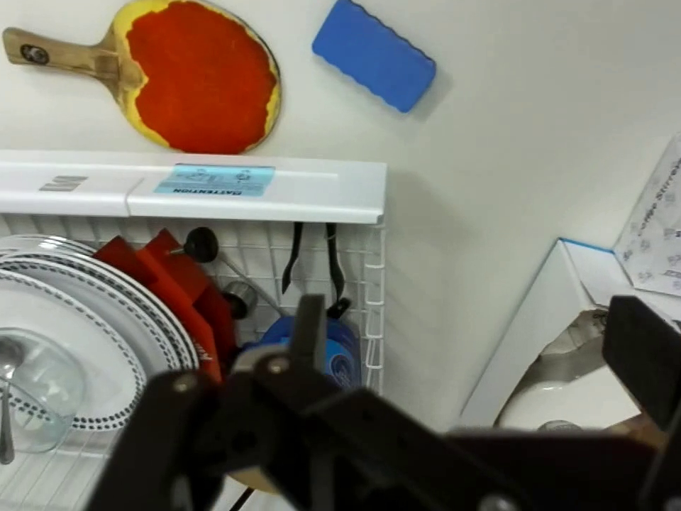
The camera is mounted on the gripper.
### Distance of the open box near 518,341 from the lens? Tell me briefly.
The camera sees the open box near 518,341 at a depth of 24.0 inches.

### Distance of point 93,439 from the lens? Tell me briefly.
The camera sees point 93,439 at a depth of 31.6 inches.

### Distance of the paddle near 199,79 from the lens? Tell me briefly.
The camera sees the paddle near 199,79 at a depth of 19.9 inches.

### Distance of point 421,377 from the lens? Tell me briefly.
The camera sees point 421,377 at a depth of 28.2 inches.

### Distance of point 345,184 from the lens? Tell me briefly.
The camera sees point 345,184 at a depth of 18.3 inches.

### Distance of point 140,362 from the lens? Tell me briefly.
The camera sees point 140,362 at a depth of 23.5 inches.

